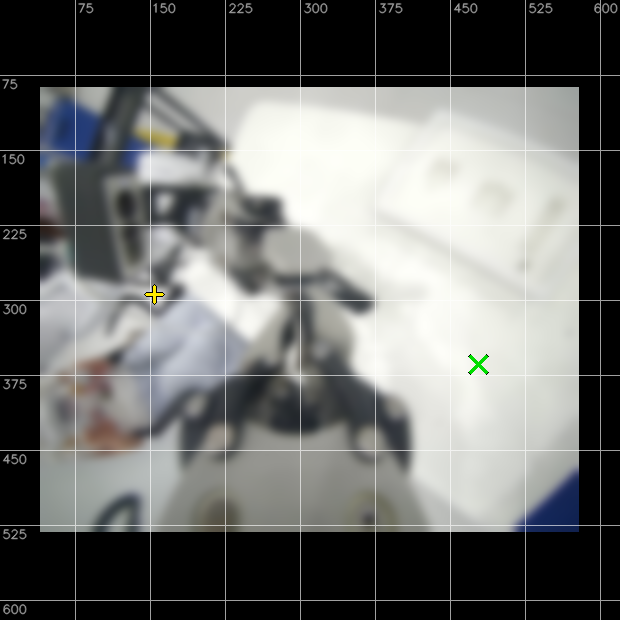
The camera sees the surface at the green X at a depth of 0.326 metres.
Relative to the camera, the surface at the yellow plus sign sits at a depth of 1.886 metres.
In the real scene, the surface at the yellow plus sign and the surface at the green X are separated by 2.323 metres, point to point.
